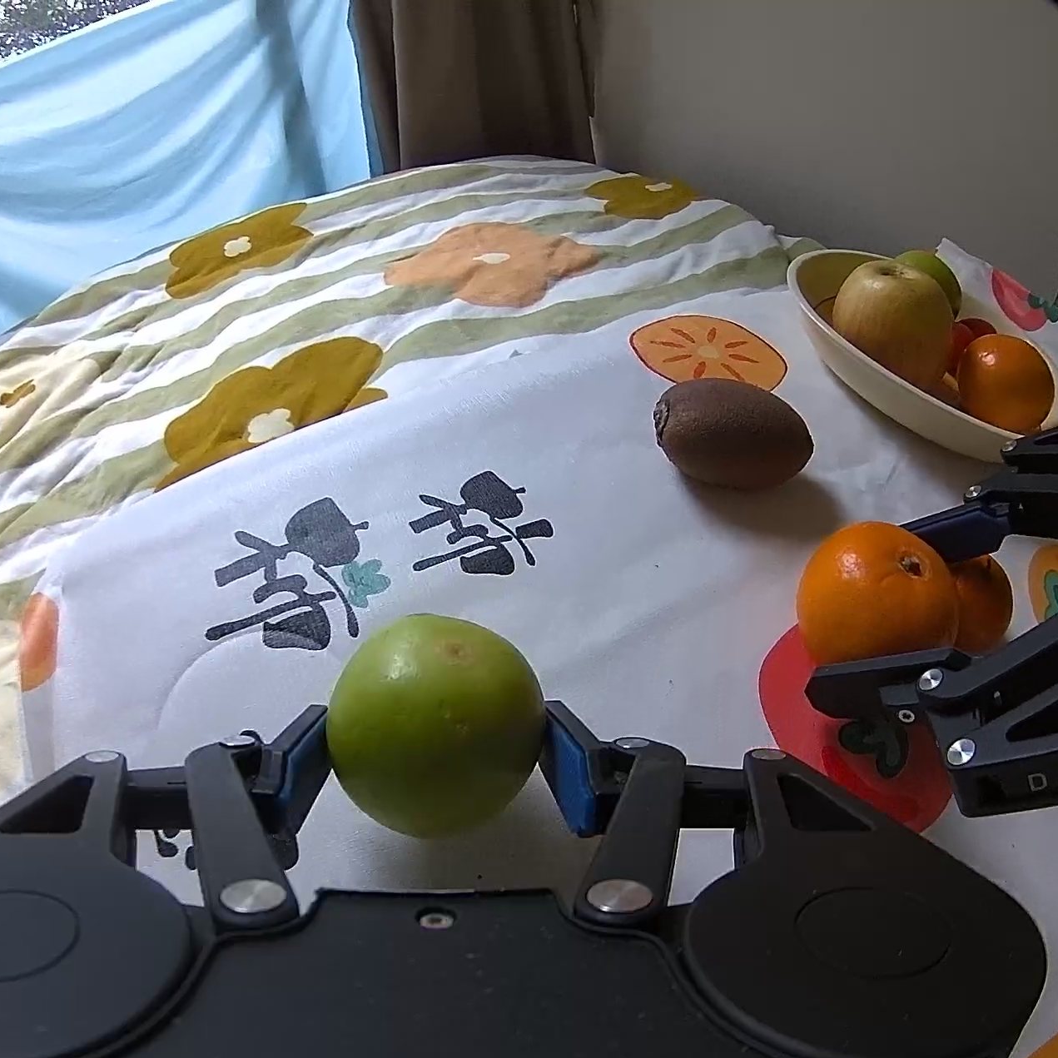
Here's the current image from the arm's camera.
How wide must the gripper open to fit around the green fruit at (435, 712)?
=> 4.5 centimeters
How far does the camera sit from the green fruit at (435, 712)?
=> 11.8 centimeters
the depth at the bowl?
=> 29.7 centimeters
